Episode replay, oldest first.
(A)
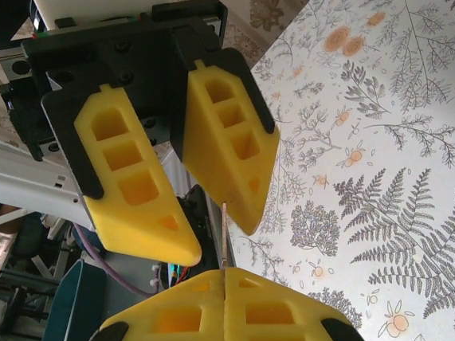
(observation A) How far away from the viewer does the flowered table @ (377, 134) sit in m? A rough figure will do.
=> 0.31 meters
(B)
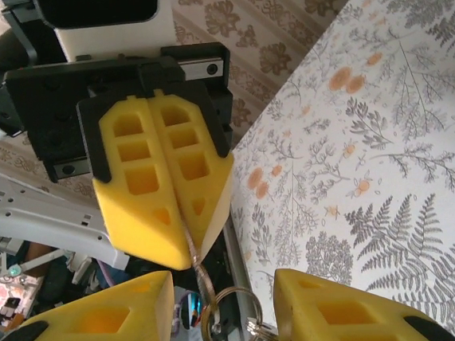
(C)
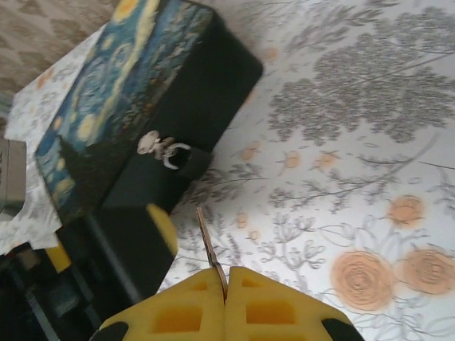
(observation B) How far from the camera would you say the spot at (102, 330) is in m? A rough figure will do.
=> 0.07 meters
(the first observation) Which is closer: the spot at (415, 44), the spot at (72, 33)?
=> the spot at (72, 33)
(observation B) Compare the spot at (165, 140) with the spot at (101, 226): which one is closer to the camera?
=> the spot at (165, 140)
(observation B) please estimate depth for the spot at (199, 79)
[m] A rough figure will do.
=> 0.16 meters
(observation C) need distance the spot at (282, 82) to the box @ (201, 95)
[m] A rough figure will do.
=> 0.08 meters
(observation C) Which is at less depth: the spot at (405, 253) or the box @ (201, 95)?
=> the spot at (405, 253)
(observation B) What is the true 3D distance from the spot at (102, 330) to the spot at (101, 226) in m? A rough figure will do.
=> 0.35 meters
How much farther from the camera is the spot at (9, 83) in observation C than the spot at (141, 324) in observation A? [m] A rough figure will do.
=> 0.68 meters
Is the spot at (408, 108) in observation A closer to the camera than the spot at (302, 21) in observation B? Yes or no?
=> yes
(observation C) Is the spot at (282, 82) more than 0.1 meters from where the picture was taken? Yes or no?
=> yes
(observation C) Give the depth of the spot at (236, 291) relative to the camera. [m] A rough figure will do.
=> 0.08 meters
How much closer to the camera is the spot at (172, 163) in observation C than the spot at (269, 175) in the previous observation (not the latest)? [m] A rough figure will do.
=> 0.21 meters
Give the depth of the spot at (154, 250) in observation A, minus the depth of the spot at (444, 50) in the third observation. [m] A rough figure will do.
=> -0.12 meters
